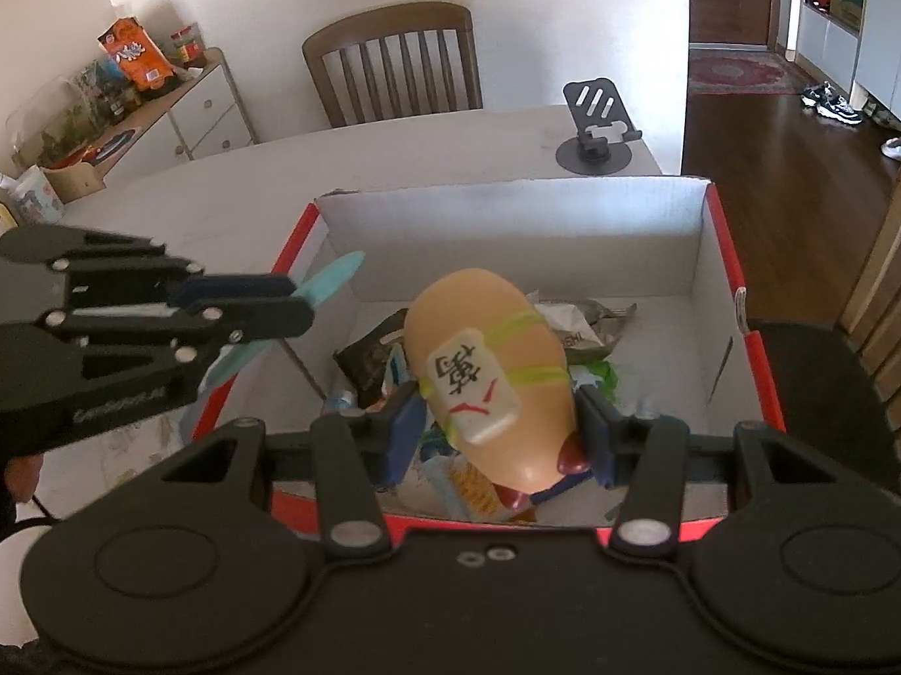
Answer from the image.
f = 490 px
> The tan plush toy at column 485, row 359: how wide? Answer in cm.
3.9 cm
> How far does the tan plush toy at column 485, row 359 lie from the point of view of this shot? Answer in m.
Around 0.124 m.
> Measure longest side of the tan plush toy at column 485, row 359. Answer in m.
It measures roughly 0.066 m.
